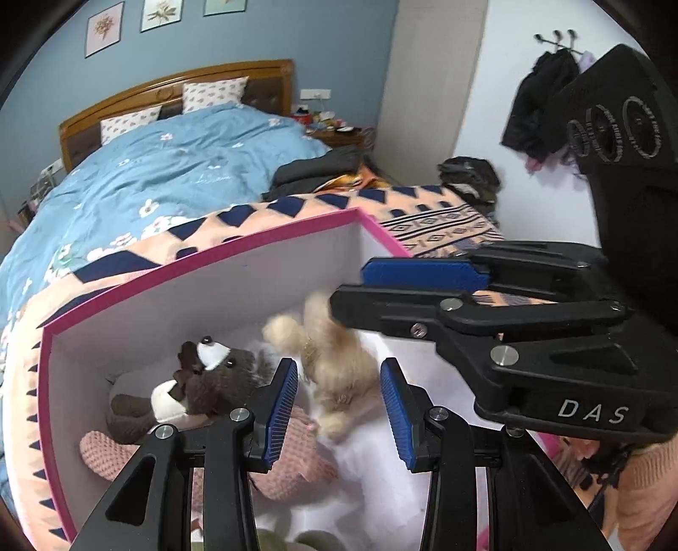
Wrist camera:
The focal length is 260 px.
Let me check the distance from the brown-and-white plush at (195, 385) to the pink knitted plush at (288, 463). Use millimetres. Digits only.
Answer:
74
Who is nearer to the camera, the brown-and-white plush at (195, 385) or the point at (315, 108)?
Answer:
brown-and-white plush at (195, 385)
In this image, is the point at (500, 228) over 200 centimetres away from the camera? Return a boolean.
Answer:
false
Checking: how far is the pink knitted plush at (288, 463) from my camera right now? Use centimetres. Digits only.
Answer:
13.0
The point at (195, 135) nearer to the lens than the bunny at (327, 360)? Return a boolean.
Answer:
false
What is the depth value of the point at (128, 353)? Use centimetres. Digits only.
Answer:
17.3
